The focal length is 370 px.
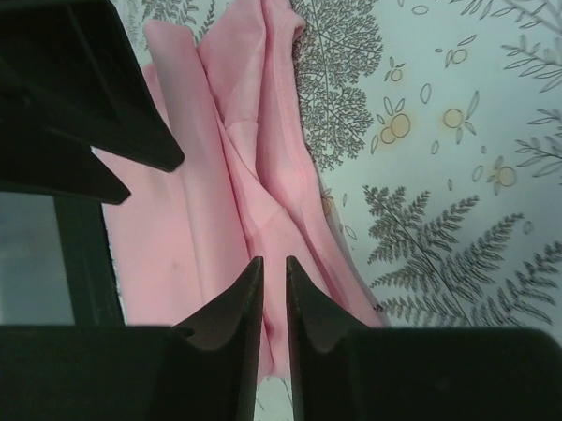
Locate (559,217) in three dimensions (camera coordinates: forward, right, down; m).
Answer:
(0.141, 0.107, 0.003)

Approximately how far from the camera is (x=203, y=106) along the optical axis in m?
0.229

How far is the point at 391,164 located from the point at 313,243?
6.1 centimetres

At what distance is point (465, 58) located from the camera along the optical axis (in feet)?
0.523

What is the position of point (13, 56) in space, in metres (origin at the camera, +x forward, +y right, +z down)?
(0.129, -0.095, -0.055)

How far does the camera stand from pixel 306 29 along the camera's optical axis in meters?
0.211

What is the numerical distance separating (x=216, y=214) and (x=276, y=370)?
0.102m

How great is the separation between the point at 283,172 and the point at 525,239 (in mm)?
126

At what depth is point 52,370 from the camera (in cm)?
3.1

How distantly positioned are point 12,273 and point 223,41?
63.6 centimetres

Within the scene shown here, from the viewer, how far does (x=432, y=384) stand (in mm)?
30

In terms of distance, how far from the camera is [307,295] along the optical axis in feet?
0.332

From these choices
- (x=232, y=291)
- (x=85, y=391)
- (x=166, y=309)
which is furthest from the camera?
(x=166, y=309)

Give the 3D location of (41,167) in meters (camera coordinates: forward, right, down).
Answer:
(0.179, -0.118, -0.021)

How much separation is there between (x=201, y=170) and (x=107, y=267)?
0.237 m

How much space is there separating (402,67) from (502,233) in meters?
0.089

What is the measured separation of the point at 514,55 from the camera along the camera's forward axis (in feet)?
0.485

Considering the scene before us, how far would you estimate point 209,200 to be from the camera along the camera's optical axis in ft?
0.711

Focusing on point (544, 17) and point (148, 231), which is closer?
point (544, 17)

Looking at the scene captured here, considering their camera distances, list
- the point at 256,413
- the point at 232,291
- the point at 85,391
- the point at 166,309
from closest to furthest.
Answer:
the point at 85,391
the point at 232,291
the point at 256,413
the point at 166,309

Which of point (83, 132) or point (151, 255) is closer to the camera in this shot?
point (83, 132)

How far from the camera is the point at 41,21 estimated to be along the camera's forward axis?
138 mm

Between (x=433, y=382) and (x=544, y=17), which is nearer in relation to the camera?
(x=433, y=382)
